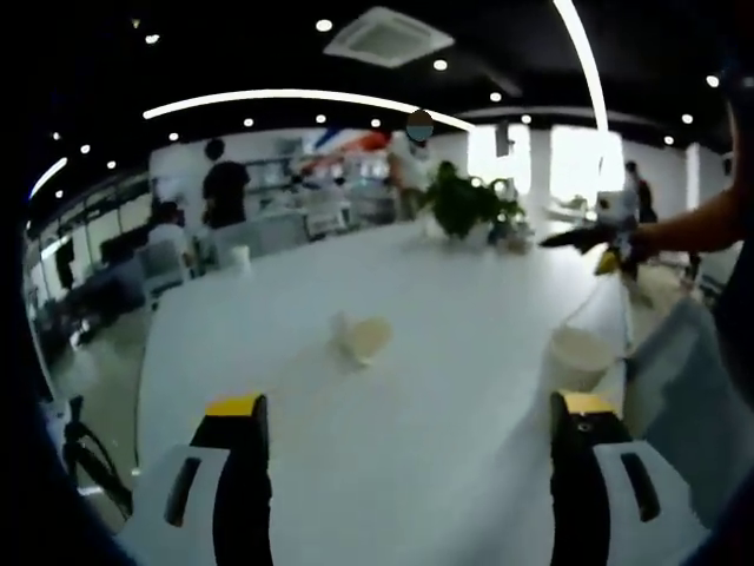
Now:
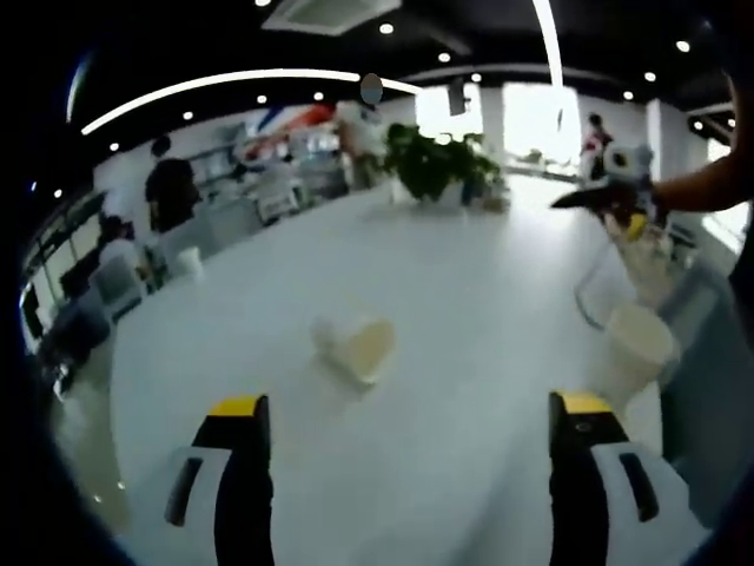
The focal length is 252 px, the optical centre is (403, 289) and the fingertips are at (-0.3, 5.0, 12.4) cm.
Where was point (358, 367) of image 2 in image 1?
[360, 351]
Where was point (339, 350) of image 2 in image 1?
[348, 336]
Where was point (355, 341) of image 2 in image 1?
[359, 330]
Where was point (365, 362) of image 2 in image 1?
[366, 348]
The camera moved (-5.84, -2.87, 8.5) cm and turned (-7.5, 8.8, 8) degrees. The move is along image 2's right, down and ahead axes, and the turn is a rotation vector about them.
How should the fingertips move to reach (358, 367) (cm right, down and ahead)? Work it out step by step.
Same point in image 1: (360, 351)
Lens distortion: small
Corrected for the turn = (360, 351) rotated by (7.5, -8.8, -8) degrees = (327, 327)
Disparity in y = 327 - 367 = -40 px
Pixels from centre = 327 - 289 = 38 px
Depth = (focal length * move down - pixels from centre * move ahead) / disparity = (252 * (-2.87) - 38 * 8.5) / (-40) = (-723.24 - 323) / (-40) = -1046.24 / (-40) = 26.2 cm
Right of the camera ≈ -4.8 cm
Down from the camera ≈ 8.5 cm
Offset = (right, down, depth) - fingertips = (-4.8, 8.5, 26.2) - (-0.3, 5.0, 12.4) = (-4.5, 3.5, 13.8) cm
Is that point where the fingertips would close? no
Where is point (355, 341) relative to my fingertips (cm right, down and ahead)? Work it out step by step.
Same point in image 1: (359, 330)
Lens distortion: small
Corrected for the turn = (359, 330) rotated by (7.5, -8.8, -8) degrees = (323, 306)
Disparity in y = 306 - 341 = -35 px
Pixels from centre = 306 - 289 = 17 px
Depth = (focal length * move down - pixels from centre * move ahead) / disparity = (252 * (-2.87) - 17 * 8.5) / (-35) = (-723.24 - 144.5) / (-35) = -867.74 / (-35) = 24.8 cm
Right of the camera ≈ -4.8 cm
Down from the camera ≈ 5.3 cm
Offset = (right, down, depth) - fingertips = (-4.8, 5.3, 24.8) - (-0.3, 5.0, 12.4) = (-4.5, 0.3, 12.4) cm
Is that point where the fingertips would close? no
